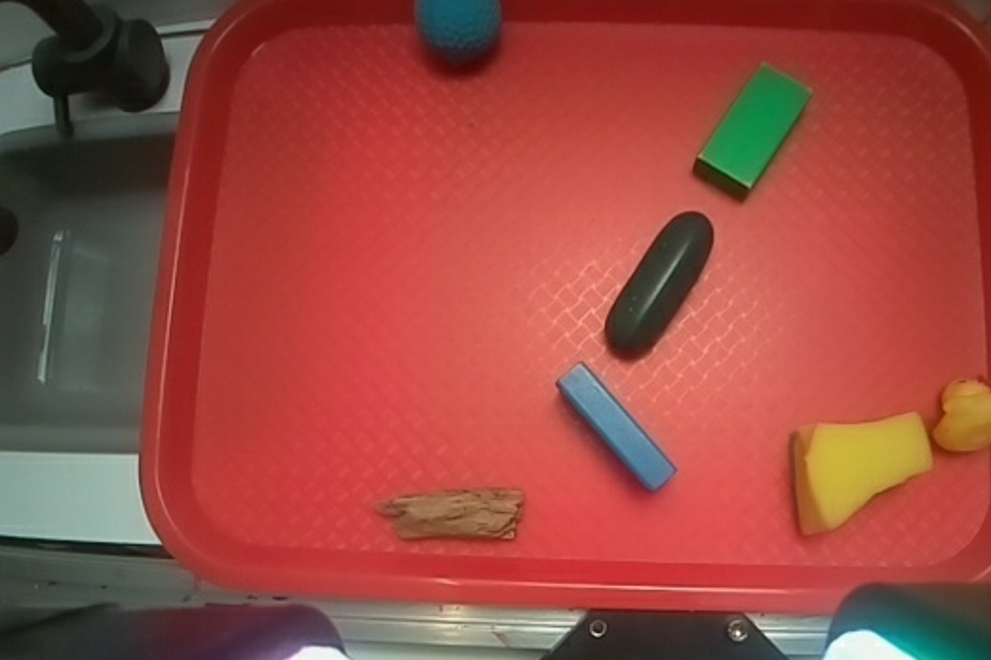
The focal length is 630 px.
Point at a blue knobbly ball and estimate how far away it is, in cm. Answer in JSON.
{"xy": [459, 18], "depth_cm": 29.4}
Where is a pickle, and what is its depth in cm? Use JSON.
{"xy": [659, 284], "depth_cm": 28.2}
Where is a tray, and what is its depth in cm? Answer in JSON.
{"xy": [375, 232], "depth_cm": 31.1}
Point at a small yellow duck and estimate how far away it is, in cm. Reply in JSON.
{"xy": [974, 419], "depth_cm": 27.6}
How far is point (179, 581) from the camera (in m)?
0.306
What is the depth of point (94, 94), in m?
0.327
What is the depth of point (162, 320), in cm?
29.4
